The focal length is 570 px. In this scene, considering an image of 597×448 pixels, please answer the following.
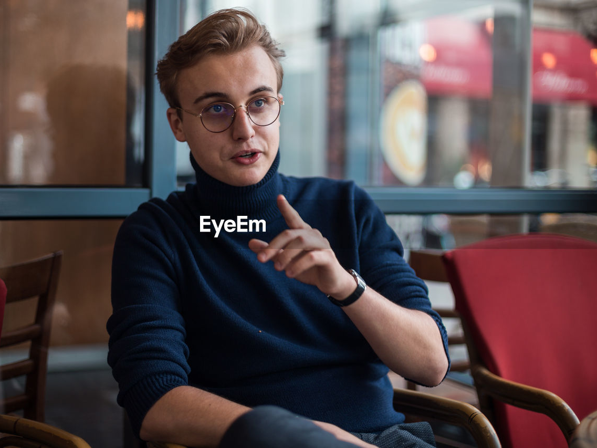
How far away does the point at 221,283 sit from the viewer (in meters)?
1.14

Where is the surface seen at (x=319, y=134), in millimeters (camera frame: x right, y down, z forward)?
(239, -1027, 6551)

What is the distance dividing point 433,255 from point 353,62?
4.71 meters

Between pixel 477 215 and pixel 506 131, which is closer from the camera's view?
pixel 477 215

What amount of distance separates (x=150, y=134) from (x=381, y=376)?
967 mm

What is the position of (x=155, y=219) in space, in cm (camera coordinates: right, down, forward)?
(-29, -1, 116)

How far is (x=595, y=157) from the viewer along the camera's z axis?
9.45 ft

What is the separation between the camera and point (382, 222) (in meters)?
1.28

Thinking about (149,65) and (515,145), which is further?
(515,145)

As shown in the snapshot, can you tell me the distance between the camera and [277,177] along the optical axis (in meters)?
1.19

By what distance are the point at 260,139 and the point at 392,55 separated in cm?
489

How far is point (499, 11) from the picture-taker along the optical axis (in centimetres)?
304

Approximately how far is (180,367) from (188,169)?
955mm

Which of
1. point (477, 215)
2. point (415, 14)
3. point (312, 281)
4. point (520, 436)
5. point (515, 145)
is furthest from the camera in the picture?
point (415, 14)

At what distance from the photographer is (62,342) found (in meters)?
1.72

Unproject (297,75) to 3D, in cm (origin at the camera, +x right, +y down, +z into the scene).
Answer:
(-1, -163, 631)

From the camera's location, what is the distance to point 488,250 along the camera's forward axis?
5.02 ft

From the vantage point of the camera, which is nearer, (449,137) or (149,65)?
(149,65)

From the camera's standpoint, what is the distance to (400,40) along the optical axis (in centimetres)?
543

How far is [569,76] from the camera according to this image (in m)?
3.19

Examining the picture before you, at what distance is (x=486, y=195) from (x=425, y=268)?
411mm

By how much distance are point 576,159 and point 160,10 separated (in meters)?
2.23

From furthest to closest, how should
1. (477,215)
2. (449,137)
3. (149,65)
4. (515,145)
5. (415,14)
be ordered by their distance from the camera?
(449,137)
(415,14)
(515,145)
(477,215)
(149,65)
